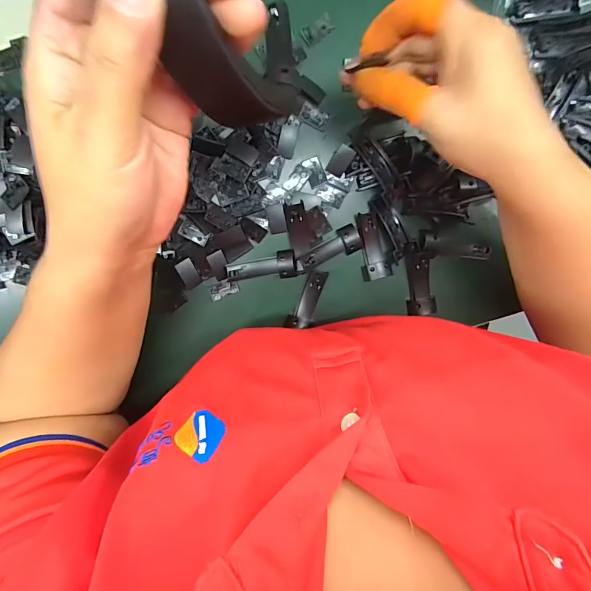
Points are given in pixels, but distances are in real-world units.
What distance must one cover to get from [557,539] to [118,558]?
6.41 inches

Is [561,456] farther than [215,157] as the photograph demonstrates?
No

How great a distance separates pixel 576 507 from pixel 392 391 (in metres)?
0.09

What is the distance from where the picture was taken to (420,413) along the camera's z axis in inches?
8.40

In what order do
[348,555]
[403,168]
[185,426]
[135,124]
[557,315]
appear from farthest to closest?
[403,168] → [557,315] → [185,426] → [348,555] → [135,124]

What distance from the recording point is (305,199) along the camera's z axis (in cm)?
34.1

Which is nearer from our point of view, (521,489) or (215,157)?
(521,489)

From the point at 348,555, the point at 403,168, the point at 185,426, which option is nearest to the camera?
the point at 348,555

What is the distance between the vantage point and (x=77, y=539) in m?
0.17

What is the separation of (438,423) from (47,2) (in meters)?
0.24

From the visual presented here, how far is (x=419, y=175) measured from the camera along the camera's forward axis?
33.8 centimetres

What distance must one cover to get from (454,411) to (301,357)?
88mm

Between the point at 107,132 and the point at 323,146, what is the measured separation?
0.24 meters

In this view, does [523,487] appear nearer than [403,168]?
Yes

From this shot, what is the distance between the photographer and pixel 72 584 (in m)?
0.15

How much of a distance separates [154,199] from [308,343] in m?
0.13

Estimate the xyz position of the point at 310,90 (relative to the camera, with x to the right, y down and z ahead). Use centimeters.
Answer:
(1.1, -17.7, 32.5)

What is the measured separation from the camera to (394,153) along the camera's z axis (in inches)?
13.36

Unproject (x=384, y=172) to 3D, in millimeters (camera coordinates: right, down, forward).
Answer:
(72, -104, 324)

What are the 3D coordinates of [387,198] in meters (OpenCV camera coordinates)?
(0.076, -0.084, 0.330)

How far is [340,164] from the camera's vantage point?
340 mm

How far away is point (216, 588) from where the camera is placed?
140 mm

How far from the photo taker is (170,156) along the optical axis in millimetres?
182
